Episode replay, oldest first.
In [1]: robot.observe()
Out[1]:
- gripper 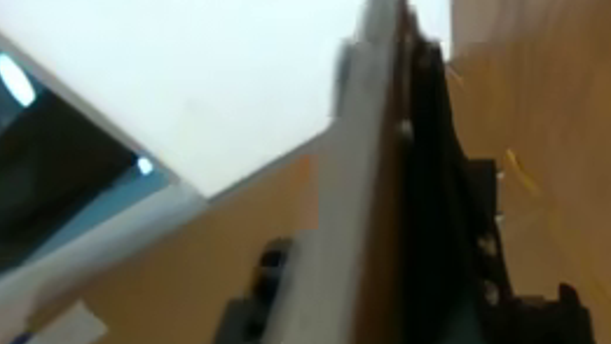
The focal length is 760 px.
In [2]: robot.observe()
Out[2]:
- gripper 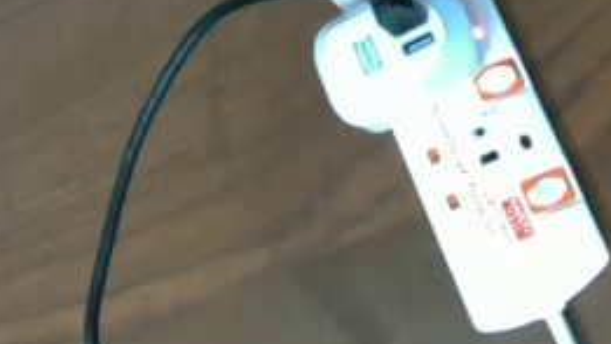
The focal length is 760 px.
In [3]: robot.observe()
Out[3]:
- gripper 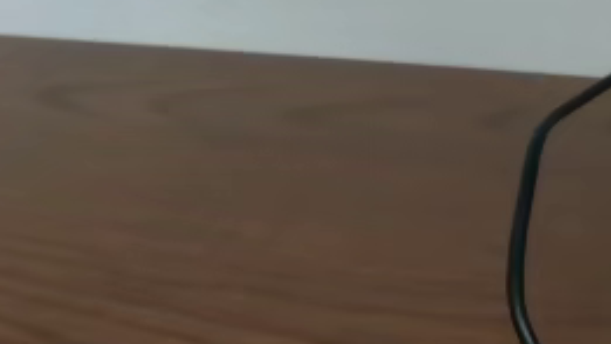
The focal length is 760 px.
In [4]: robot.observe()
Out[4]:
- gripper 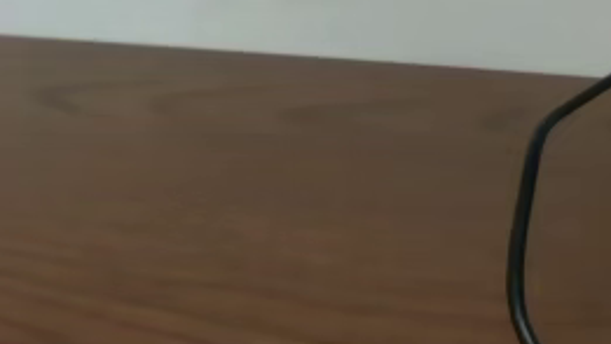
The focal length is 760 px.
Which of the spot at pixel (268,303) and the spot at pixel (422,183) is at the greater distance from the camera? the spot at pixel (422,183)
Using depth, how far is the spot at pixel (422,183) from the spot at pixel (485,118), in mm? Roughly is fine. 100 mm
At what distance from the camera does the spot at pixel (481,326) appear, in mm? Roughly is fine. 357 mm
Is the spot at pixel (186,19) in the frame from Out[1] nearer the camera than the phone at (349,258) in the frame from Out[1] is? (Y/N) N
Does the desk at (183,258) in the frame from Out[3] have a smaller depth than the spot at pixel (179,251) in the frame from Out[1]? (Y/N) Y
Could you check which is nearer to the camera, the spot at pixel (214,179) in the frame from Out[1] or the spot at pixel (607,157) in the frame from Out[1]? the spot at pixel (607,157) in the frame from Out[1]
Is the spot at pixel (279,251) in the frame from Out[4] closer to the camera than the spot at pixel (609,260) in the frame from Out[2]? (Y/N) N
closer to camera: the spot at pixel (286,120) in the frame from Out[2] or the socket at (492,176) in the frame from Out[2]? the socket at (492,176) in the frame from Out[2]
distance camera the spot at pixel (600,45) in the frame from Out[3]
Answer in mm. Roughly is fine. 588 mm
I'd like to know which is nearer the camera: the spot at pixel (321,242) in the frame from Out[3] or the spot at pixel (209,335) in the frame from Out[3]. the spot at pixel (209,335) in the frame from Out[3]
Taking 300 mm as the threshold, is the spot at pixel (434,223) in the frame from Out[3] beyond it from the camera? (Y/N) Y
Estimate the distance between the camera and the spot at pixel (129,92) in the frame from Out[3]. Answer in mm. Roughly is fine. 601 mm
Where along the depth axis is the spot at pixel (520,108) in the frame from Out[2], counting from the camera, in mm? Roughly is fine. 335 mm
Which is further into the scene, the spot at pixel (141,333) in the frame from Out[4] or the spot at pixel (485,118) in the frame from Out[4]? the spot at pixel (485,118) in the frame from Out[4]
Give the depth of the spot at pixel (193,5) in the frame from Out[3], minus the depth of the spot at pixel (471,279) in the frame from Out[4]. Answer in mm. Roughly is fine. 268 mm
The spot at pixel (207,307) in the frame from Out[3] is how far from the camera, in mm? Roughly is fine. 382 mm
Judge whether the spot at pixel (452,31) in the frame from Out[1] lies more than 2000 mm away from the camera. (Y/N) N
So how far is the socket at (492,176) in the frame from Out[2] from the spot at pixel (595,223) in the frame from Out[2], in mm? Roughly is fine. 49 mm
